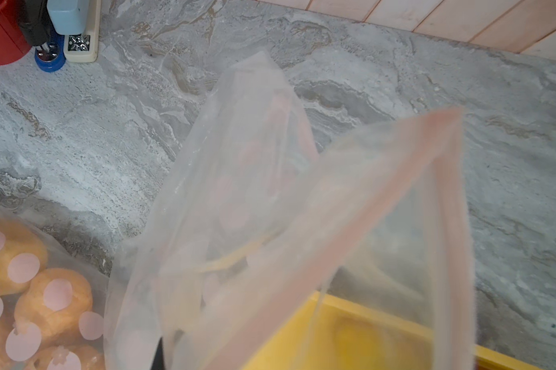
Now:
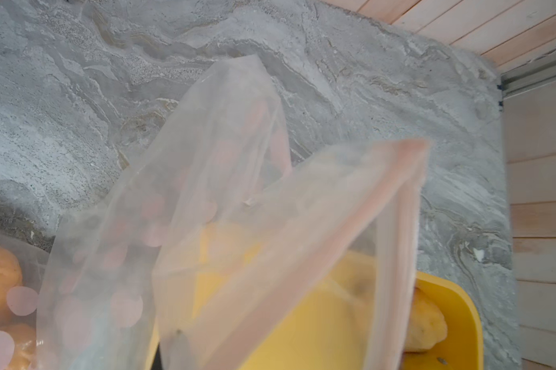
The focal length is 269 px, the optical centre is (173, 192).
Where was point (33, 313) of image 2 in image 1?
[99, 339]
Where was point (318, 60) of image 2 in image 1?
[413, 99]
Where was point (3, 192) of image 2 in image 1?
[84, 222]
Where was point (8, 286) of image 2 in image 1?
[81, 311]
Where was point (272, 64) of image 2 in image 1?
[354, 106]
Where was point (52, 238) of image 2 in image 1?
[121, 267]
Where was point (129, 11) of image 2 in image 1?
[204, 60]
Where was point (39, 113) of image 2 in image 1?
[119, 154]
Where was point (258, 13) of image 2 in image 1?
[339, 52]
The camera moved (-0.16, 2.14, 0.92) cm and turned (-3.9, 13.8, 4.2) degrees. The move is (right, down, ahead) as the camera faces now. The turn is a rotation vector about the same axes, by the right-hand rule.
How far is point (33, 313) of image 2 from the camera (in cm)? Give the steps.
In image 1: (99, 339)
Lens distortion: small, but non-square pixels can throw off triangulation
Estimated depth ≈ 21.6 cm
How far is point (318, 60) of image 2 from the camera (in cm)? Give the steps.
In image 1: (413, 99)
Lens distortion: small, but non-square pixels can throw off triangulation
Estimated depth ≈ 36.5 cm
